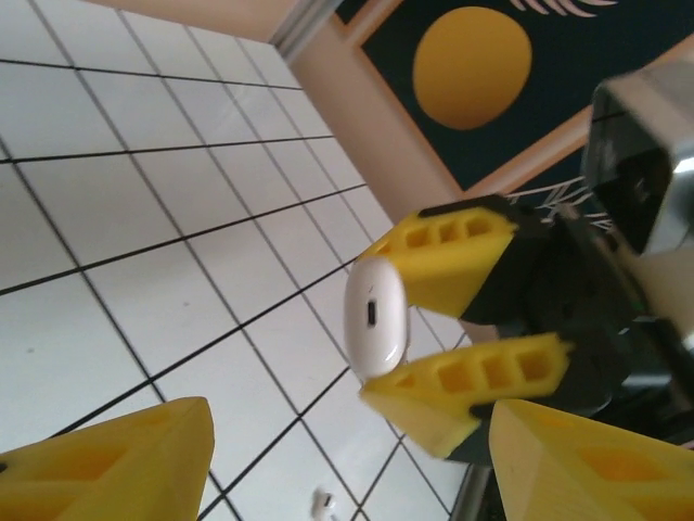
### Guess how far the charging case at pixel (376,315) is from the lens.
About 14.0 centimeters.

### What depth would a depth sensor at the camera report for the surface at (344,281)?
About 55.1 centimeters.

### which of the surface at (403,462) and the surface at (351,283) does the camera see from farther away
The surface at (403,462).

### How far is the charging case at pixel (376,315) to the surface at (351,283)?
About 1.5 centimeters.

### Where along the depth axis is the surface at (483,460), counting from the camera?
About 14.3 centimeters.

